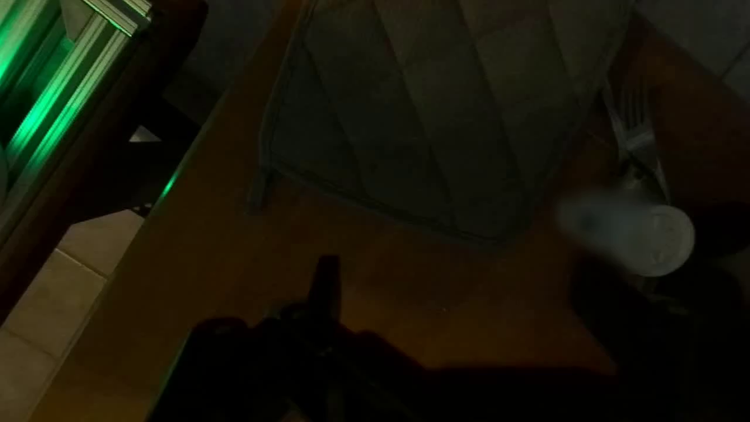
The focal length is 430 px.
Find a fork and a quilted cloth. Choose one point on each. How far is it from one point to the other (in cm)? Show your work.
Fork: pixel (638, 132), depth: about 31.4 cm
Quilted cloth: pixel (428, 117), depth: about 31.2 cm
Offset in the image plane: about 15.4 cm
Depth offset = 31.4 - 31.2 = 0.2 cm
Straight-line distance = sqrt(offset in the image plane^2 + depth offset^2) = sqrt(15.4^2 + 0.2^2) = 15.4 cm
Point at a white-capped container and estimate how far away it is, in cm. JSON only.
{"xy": [667, 240], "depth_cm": 28.1}
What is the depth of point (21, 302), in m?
1.340
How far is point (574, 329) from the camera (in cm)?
34.3
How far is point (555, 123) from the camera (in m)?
0.313
